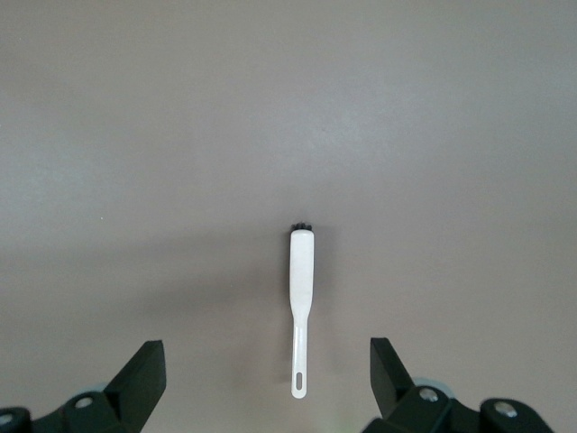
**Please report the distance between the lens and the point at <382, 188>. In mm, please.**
around 617 mm

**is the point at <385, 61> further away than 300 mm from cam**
yep

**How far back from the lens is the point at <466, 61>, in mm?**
around 585 mm

